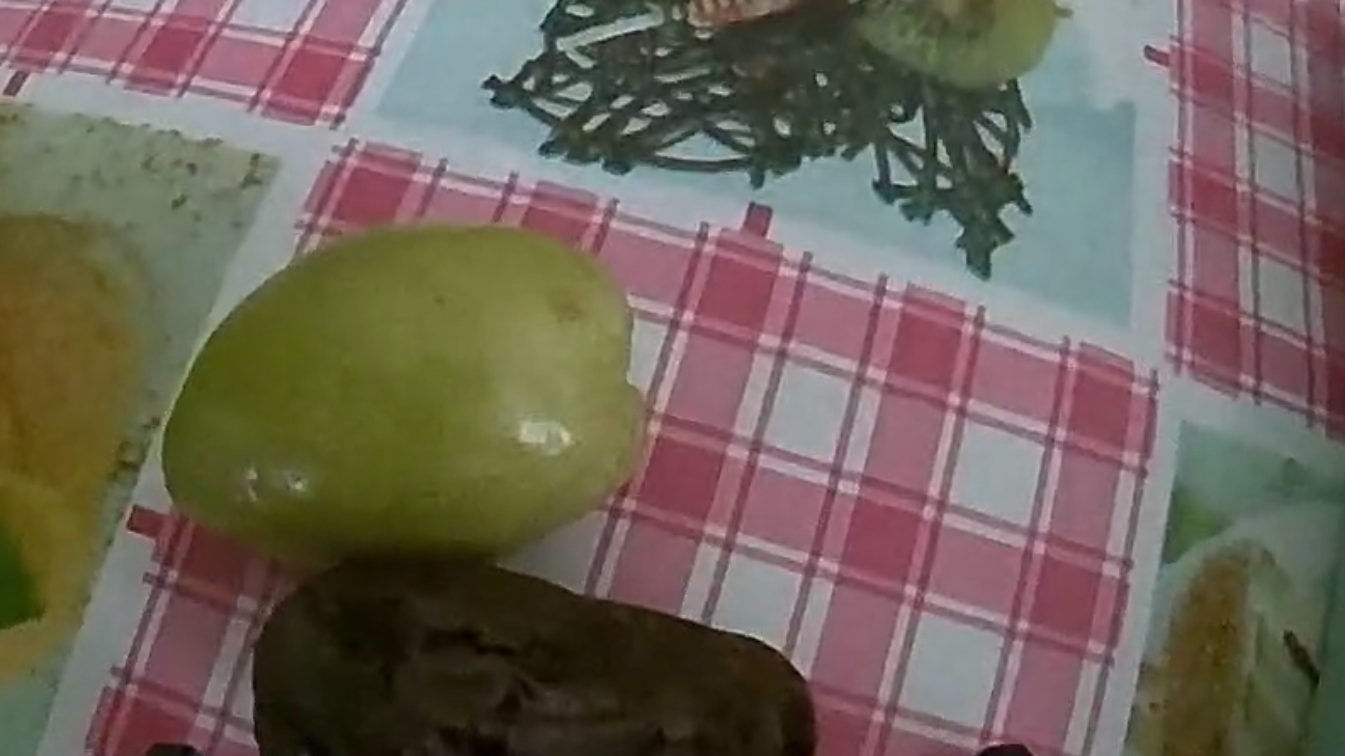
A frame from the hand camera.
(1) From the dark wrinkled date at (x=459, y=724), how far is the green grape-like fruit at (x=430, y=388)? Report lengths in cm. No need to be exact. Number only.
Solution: 3
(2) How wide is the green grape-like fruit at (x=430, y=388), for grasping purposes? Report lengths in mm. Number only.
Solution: 33
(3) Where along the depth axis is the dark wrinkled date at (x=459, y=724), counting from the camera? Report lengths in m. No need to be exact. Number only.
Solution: 0.09
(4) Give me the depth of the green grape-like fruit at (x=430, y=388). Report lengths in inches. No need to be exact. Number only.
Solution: 4
